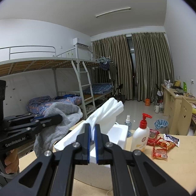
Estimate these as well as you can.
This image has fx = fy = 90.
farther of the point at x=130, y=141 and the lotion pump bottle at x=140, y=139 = the point at x=130, y=141
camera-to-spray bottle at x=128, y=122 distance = 0.4 metres
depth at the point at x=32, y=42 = 1.7 metres
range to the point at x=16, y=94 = 1.5 metres
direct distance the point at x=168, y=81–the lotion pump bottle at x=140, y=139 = 3.1 metres
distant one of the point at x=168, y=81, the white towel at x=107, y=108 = the point at x=168, y=81
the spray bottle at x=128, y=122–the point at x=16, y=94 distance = 2.3 metres
